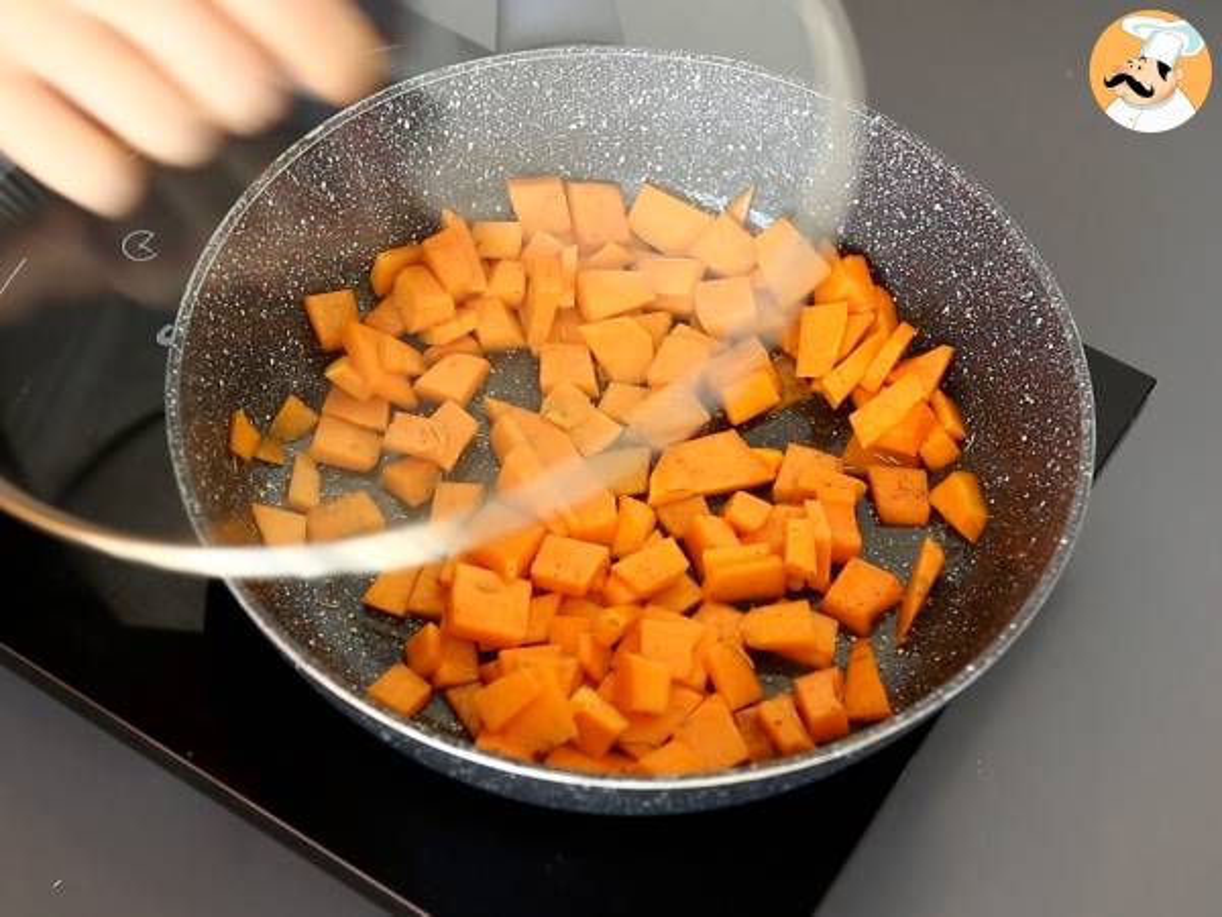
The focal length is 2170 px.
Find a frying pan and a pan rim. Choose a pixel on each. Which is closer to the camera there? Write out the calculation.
Frying pan: pixel (705, 162), depth ≈ 76.2 cm
Pan rim: pixel (575, 779), depth ≈ 57.3 cm
Comparison: 57.3 < 76.2
Answer: pan rim
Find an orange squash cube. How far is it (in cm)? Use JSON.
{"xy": [487, 608], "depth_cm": 64.8}
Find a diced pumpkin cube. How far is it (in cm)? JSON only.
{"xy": [707, 467], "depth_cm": 69.4}
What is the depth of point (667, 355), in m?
0.722
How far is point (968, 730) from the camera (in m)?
0.684
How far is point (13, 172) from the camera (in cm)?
70.1
